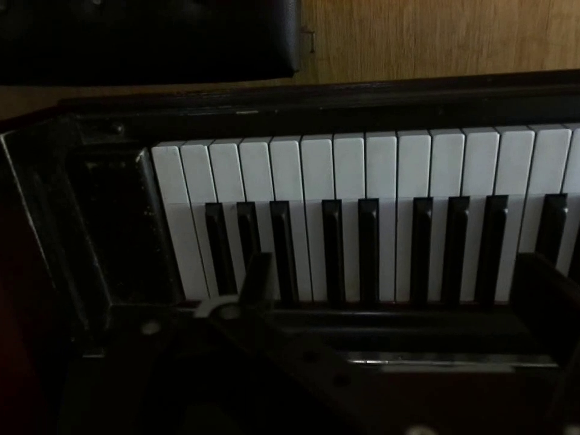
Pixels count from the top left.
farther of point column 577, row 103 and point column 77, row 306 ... point column 77, row 306
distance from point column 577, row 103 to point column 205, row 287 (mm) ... 325
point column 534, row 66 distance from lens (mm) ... 951
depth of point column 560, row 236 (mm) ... 325
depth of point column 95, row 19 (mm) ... 587
